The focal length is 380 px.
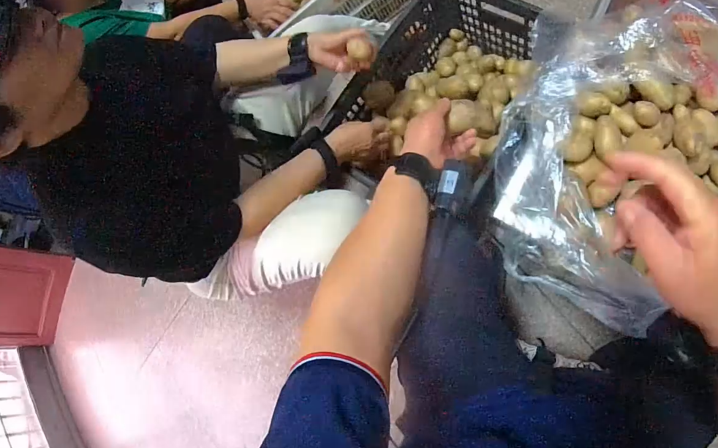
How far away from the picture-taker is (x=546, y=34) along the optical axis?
530 millimetres

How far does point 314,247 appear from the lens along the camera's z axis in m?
0.528

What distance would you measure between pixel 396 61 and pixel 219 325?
3.105 ft

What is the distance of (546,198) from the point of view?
1.679 ft

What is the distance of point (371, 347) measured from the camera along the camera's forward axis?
1.100 feet

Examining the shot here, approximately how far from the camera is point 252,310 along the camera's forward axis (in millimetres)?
1106

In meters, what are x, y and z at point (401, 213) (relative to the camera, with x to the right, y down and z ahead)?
(0.046, -0.011, 0.408)

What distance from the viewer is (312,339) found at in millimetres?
343

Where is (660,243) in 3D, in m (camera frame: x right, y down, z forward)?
(0.182, 0.013, 0.177)

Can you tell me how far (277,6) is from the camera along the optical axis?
85.8 cm

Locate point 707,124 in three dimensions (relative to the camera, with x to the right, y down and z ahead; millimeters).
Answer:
(549, -168, 396)

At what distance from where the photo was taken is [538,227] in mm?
504

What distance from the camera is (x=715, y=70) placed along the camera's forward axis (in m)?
0.358
